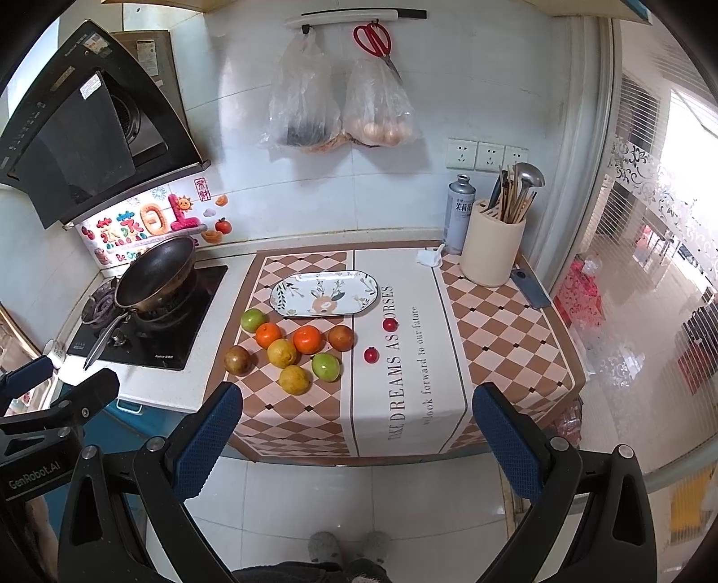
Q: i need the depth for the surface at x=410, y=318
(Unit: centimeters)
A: 65.8 centimeters from the camera.
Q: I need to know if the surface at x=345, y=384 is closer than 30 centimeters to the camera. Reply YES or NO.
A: NO
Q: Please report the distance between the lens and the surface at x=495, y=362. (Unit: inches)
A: I'd estimate 21.7 inches.
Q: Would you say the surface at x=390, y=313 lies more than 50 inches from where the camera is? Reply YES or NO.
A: NO
